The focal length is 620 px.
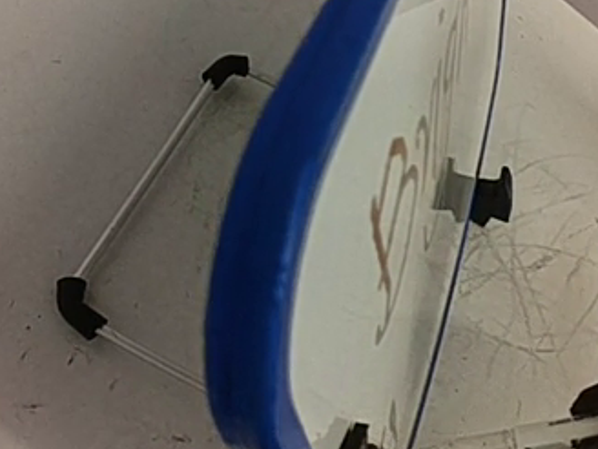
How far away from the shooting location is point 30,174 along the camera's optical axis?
9.77 inches

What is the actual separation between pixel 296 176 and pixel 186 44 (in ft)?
0.952

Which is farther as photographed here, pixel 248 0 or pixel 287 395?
pixel 248 0

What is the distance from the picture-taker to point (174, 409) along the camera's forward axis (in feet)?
0.750

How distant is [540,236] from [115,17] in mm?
266

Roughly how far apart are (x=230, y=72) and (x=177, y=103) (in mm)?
36

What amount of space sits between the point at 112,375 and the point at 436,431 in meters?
0.141

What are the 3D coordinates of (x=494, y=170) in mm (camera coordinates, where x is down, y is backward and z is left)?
(-30, -353, -116)

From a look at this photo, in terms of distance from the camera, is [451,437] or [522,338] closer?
[451,437]

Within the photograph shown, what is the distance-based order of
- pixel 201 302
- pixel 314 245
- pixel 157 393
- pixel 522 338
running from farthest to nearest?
pixel 522 338 > pixel 201 302 > pixel 157 393 > pixel 314 245

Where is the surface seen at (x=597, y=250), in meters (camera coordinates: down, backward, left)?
(0.020, -0.356, -0.184)

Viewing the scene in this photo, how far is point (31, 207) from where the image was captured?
0.243 metres

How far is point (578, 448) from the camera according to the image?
6.06 inches

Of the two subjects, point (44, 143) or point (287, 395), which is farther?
point (44, 143)

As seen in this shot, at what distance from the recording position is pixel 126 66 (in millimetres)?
292

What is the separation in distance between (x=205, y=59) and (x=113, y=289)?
5.31 inches

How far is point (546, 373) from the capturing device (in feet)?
0.981

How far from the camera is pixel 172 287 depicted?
9.88 inches

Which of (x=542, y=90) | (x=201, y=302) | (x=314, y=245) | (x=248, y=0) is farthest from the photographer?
(x=542, y=90)

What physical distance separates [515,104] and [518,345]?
172 millimetres

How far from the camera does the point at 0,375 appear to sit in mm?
209

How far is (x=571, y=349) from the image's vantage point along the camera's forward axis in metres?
0.312

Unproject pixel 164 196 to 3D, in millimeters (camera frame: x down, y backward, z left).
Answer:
(-12, -268, 59)
